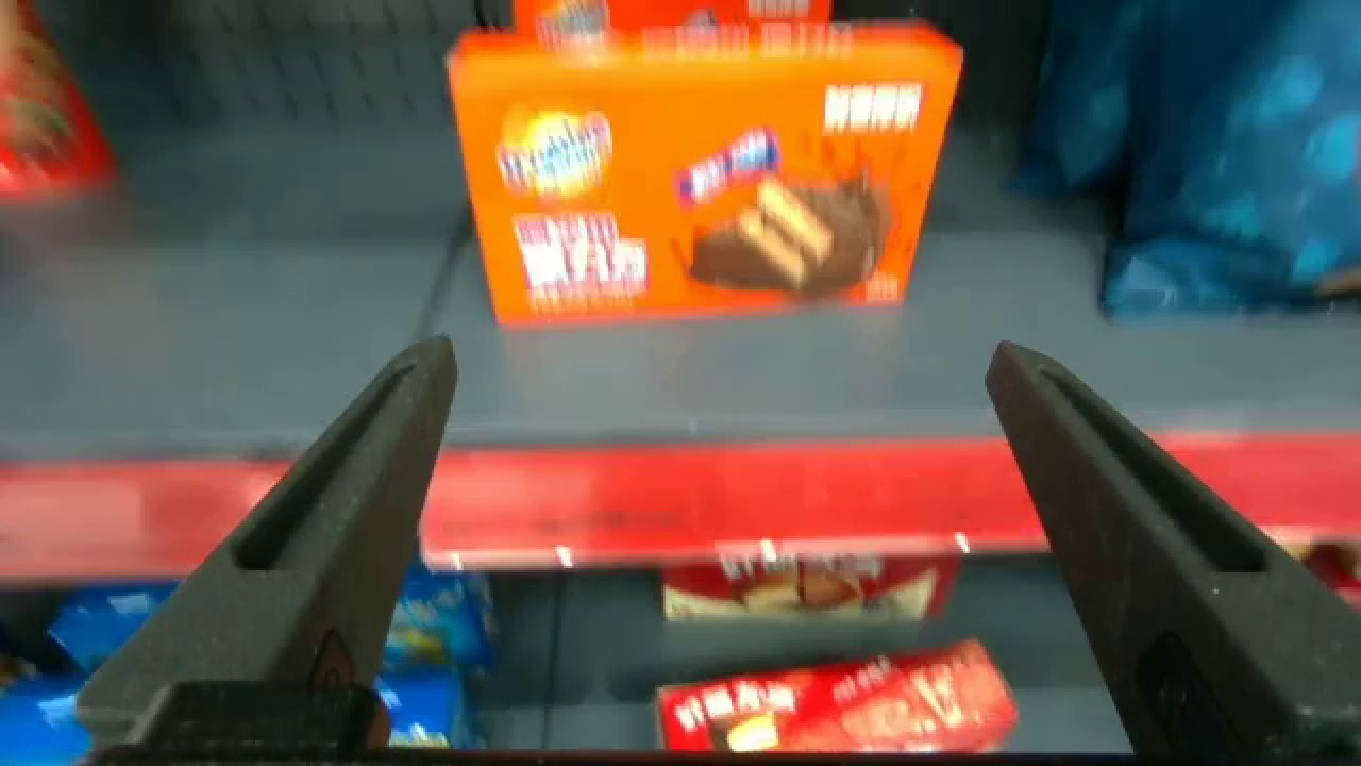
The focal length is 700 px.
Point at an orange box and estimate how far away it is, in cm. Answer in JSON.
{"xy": [702, 160], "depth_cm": 31.1}
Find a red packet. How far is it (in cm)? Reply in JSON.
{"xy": [54, 150], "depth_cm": 38.7}
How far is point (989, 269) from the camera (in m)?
0.35
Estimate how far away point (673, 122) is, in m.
0.30
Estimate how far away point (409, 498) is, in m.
0.10
